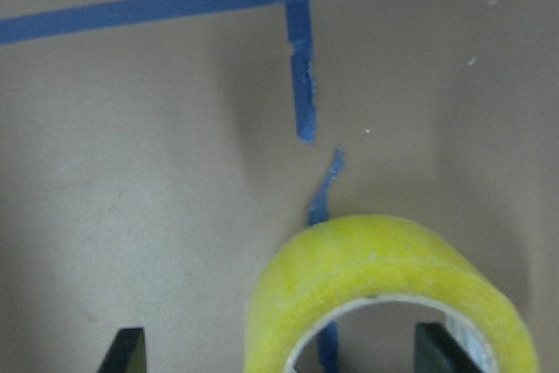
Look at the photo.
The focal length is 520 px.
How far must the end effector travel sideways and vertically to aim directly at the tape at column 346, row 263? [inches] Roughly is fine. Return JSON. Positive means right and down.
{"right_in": 1, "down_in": -1}
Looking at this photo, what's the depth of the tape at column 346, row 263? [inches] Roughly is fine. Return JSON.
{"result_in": 7}
